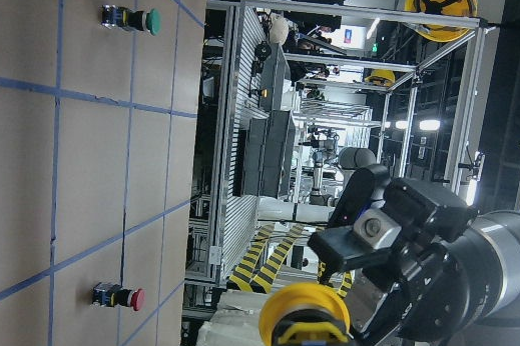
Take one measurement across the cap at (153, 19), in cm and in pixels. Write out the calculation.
Physical span: about 3.7 cm
Opposite edges: (152, 34), (155, 9)
Span in the image = sqrt((155 - 152)^2 + (34 - 9)^2) = 25 px
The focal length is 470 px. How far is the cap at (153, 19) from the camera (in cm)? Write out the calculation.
Distance from the camera = focal length * physical span / span in the image = 470 * 3.7 / 25 = 69.6 cm
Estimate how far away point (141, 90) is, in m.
0.881
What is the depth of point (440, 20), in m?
1.973
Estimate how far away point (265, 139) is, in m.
2.204
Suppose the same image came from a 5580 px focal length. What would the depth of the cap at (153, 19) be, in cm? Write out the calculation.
Distance from the camera = focal length * physical span / span in the image = 5580 * 3.7 / 25 = 825.8 cm
